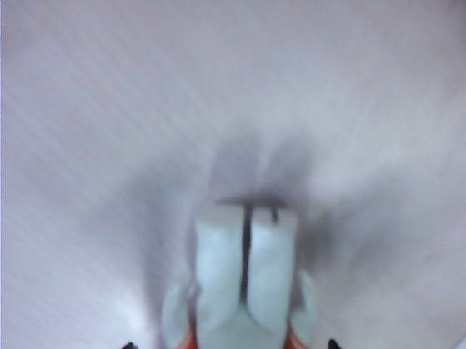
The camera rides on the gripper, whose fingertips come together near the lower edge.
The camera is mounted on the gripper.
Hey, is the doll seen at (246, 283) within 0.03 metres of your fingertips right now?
Yes.

